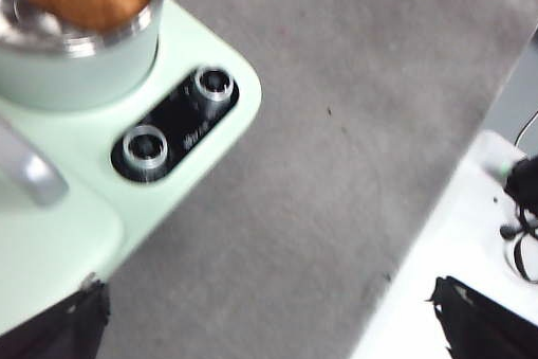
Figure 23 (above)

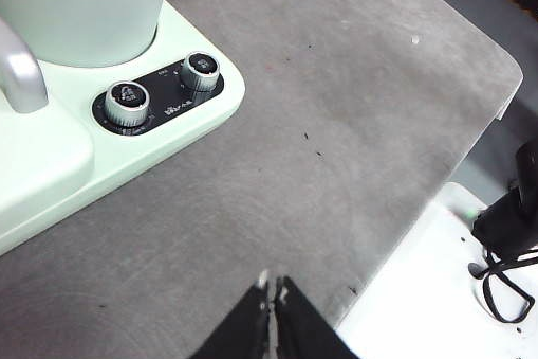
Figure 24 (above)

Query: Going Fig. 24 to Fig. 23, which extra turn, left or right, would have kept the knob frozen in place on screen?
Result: Right
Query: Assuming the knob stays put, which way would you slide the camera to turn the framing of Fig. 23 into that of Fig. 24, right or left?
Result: Right
